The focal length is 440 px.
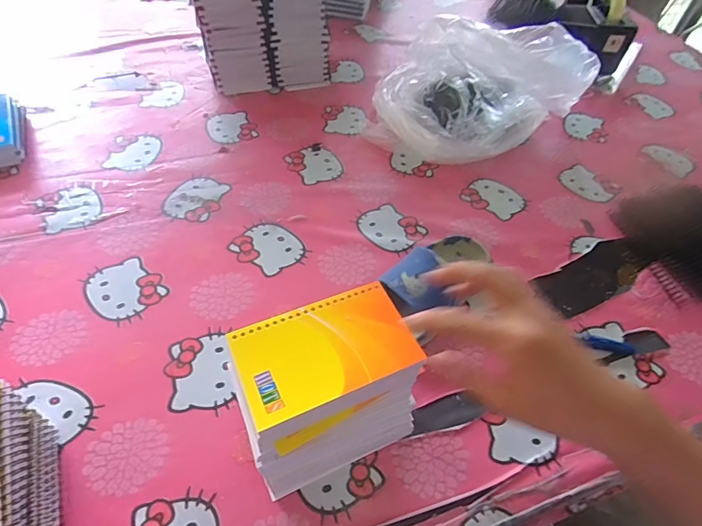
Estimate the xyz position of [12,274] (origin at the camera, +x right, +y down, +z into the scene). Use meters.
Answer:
(-0.376, 0.013, 0.495)

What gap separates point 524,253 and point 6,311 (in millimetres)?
593

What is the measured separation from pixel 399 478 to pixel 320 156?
449mm

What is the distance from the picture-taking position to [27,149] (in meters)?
0.626

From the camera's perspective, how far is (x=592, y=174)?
65.9 centimetres

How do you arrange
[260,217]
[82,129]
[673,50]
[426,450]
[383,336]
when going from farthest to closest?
[673,50] → [82,129] → [260,217] → [426,450] → [383,336]

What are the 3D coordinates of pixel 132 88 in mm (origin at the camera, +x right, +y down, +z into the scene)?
(-364, -291, 739)

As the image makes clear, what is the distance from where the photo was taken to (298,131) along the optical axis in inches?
27.08

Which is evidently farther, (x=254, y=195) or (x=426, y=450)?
(x=254, y=195)

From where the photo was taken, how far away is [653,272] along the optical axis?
1.777 feet

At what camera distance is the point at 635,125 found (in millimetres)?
769

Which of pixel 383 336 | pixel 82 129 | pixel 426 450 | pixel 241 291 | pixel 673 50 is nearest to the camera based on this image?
pixel 383 336

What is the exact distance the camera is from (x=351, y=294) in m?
0.364

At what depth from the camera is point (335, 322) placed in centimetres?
34.5

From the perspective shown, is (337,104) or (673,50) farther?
(673,50)

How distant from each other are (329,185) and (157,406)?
34.9cm

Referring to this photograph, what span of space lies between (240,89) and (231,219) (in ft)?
0.972

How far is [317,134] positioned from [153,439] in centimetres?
47.8

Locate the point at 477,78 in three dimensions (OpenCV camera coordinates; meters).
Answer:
(0.188, -0.274, 0.649)

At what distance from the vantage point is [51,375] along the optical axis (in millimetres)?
425

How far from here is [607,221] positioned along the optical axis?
59.3cm

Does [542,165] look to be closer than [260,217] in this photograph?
No

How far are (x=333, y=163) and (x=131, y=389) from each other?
39.2cm
